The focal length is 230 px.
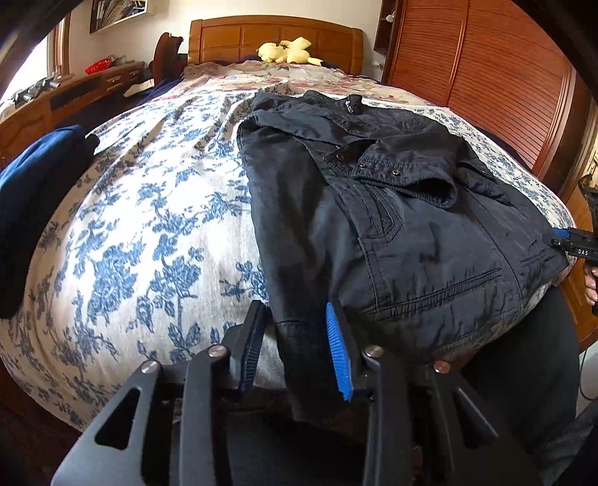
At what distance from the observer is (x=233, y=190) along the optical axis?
0.198m

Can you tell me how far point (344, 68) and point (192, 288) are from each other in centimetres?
215.3

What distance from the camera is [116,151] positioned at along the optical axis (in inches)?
11.02

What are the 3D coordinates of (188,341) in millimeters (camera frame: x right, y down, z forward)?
(-60, 51, 109)

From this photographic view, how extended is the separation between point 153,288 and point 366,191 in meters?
0.184

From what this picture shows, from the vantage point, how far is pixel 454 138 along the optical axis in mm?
370

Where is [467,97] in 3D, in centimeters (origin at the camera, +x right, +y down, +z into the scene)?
(90.7, -80.5, 76.4)

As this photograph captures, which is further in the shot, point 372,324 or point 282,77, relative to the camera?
point 282,77

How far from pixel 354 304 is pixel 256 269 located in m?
0.060

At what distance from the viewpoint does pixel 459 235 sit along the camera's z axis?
16.4 cm

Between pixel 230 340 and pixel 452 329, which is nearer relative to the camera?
pixel 230 340

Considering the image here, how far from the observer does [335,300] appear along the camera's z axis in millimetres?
112

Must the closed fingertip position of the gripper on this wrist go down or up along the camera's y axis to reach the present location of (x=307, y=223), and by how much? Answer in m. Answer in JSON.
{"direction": "up", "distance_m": 0.052}

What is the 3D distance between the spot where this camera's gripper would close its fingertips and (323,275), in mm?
25

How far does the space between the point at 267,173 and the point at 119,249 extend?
136mm

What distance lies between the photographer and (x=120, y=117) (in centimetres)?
45.2

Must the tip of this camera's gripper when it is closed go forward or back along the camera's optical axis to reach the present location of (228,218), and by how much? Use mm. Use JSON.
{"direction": "forward", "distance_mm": 27}

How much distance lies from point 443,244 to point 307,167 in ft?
0.470

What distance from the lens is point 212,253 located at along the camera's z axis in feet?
0.437

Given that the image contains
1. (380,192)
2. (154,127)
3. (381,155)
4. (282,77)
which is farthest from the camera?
(282,77)

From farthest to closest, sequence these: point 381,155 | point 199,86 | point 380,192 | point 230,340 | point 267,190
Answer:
point 199,86
point 381,155
point 380,192
point 267,190
point 230,340

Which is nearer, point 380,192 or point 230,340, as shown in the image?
point 230,340

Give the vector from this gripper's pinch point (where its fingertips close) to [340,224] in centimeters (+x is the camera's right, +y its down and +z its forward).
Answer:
(3.0, -5.1, 2.6)

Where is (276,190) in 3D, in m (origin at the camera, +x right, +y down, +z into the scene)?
(-0.016, -0.044, 0.172)

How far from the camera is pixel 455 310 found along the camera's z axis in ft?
0.428

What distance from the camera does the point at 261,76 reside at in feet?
3.396

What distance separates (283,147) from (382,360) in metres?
0.255
